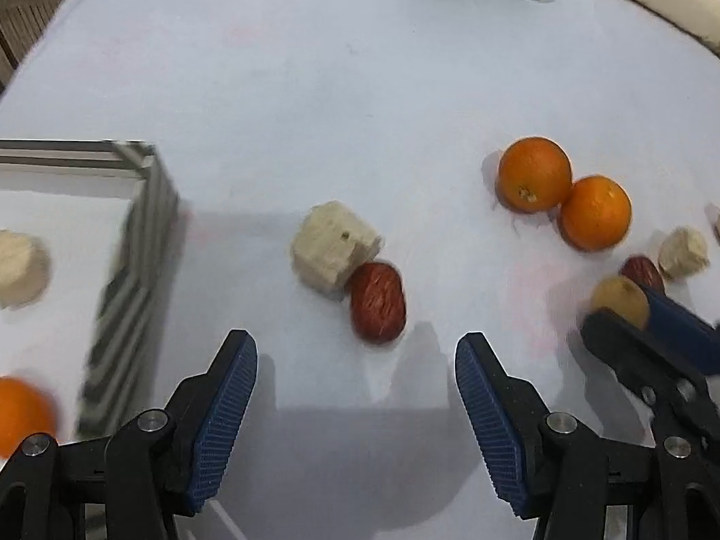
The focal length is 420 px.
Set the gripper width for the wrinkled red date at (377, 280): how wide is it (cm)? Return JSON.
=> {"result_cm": 1.8}
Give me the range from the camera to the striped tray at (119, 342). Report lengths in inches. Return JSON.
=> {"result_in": 4.5}
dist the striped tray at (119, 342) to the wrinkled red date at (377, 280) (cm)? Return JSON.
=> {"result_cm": 8.7}
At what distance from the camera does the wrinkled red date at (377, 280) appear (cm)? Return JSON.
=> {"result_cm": 14.0}
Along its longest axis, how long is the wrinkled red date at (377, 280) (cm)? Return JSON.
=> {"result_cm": 2.7}
